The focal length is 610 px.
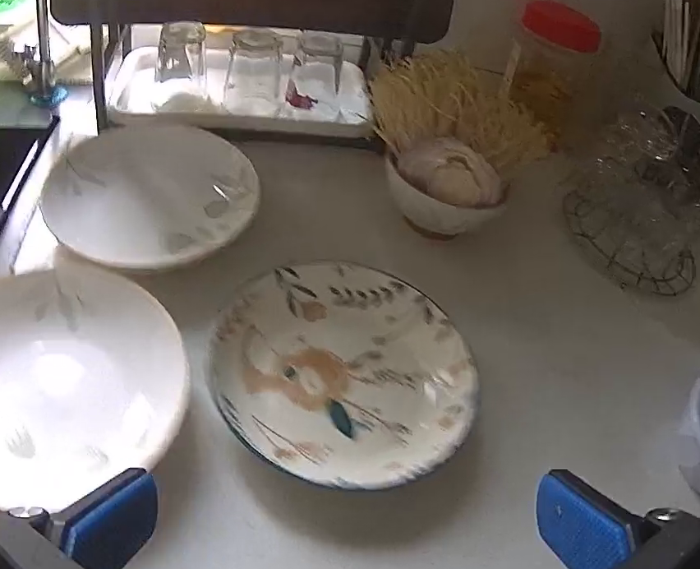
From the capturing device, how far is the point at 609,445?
0.447 metres

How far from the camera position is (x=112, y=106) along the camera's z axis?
0.579 m

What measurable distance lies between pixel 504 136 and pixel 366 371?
0.254 m

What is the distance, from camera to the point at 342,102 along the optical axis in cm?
64.5

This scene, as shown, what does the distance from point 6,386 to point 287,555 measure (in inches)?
8.84

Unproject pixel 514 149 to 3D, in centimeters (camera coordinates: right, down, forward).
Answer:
(14.7, -12.3, 53.2)

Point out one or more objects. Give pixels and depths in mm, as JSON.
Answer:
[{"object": "floral plate", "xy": [343, 375], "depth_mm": 434}]

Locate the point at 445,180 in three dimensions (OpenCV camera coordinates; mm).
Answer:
(77, -85, 491)

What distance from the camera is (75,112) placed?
23.71 inches

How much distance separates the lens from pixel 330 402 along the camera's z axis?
16.39 inches

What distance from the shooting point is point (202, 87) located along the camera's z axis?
0.631 meters

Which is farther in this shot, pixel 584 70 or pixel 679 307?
pixel 584 70

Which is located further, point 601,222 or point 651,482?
point 601,222

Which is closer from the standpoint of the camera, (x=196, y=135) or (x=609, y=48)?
(x=196, y=135)

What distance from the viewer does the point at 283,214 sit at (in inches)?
21.48

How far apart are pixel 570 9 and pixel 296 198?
400mm

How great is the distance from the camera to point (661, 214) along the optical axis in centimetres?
52.8

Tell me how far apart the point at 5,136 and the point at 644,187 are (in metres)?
0.650
